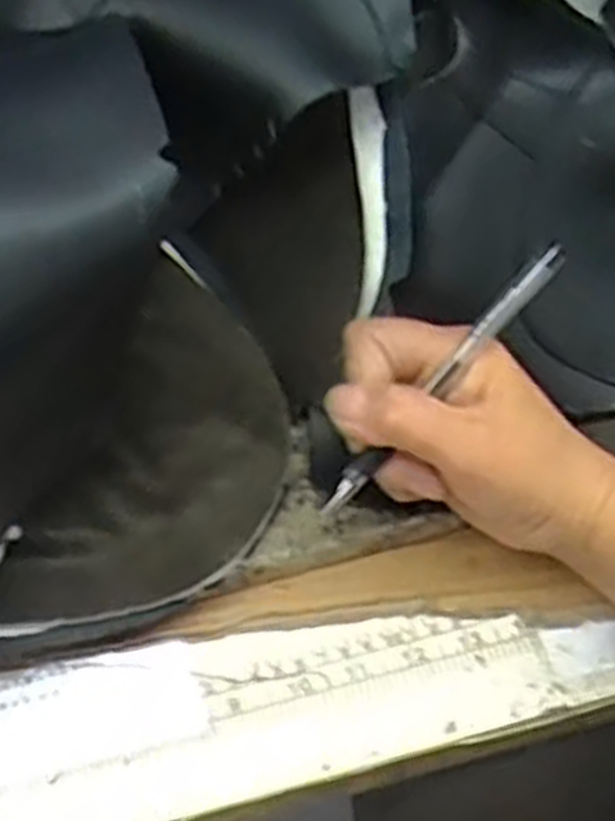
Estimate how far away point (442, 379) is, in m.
0.39
